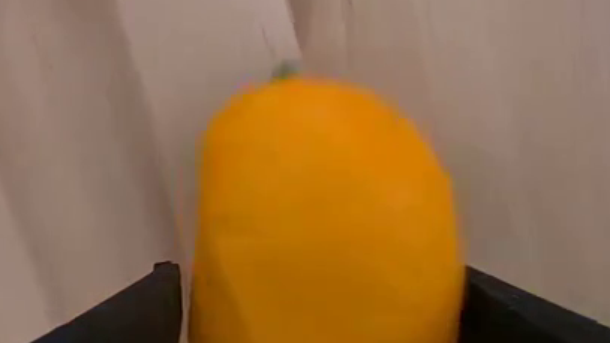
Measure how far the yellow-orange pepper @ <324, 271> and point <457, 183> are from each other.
Close to 5.7 centimetres.

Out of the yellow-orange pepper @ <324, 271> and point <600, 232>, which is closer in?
I'd say the yellow-orange pepper @ <324, 271>.

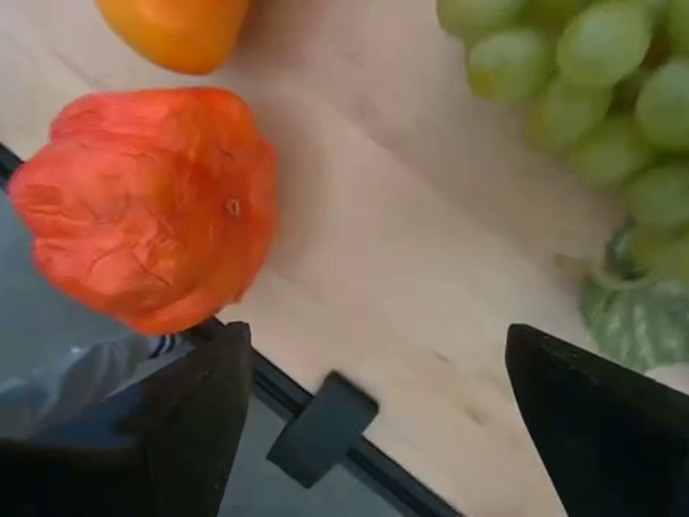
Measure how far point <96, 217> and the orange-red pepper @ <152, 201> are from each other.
Close to 1.5 centimetres.

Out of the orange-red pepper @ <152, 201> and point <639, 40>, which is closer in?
I'd say point <639, 40>.

